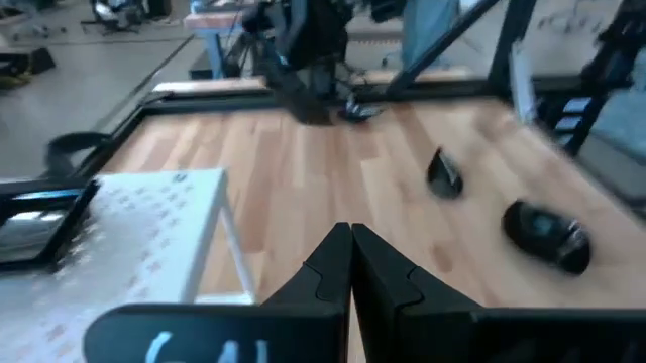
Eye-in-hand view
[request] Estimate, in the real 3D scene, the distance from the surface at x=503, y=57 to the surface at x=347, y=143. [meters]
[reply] 0.368
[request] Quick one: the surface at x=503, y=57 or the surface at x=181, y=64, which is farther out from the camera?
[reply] surface at x=181, y=64
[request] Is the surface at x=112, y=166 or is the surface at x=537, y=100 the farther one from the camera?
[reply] surface at x=537, y=100
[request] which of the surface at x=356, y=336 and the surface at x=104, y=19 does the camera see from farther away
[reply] surface at x=104, y=19
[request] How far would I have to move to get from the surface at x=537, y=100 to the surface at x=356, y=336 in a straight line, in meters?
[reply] 0.634
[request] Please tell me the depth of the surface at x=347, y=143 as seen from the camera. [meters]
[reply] 0.562
